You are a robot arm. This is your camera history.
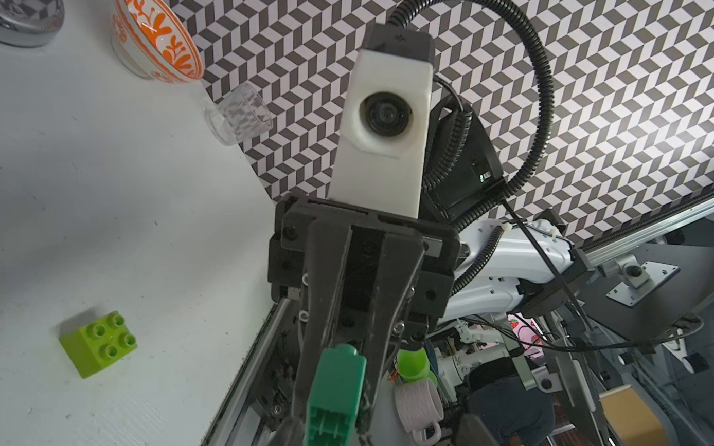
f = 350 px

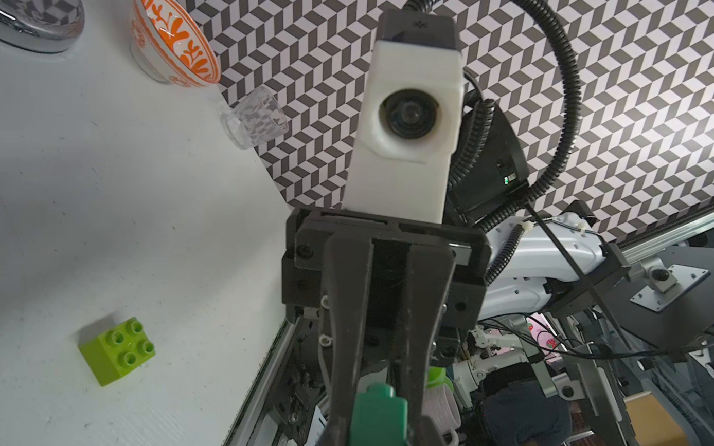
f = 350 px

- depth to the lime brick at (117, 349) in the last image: 10 in
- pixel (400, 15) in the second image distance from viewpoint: 5 in
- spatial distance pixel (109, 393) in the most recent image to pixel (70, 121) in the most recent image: 9 in
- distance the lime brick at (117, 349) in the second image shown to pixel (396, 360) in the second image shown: 9 in
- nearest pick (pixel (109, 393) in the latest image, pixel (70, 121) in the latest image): Pixel (109, 393) in the latest image
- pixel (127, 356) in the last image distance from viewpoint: 10 in
